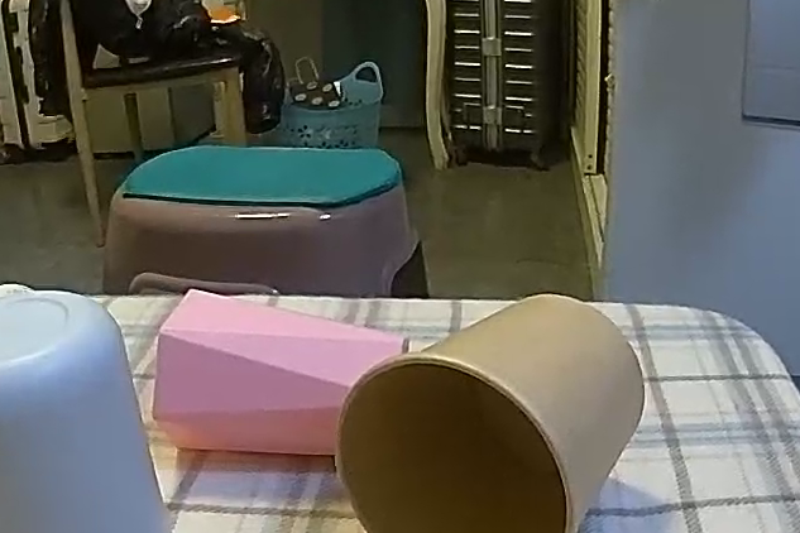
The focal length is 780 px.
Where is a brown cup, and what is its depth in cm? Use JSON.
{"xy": [478, 449], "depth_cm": 29.7}
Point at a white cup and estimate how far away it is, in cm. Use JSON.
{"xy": [28, 392], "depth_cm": 20.7}
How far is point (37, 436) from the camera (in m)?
0.21
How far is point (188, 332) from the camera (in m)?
0.31
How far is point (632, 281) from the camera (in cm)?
120.1
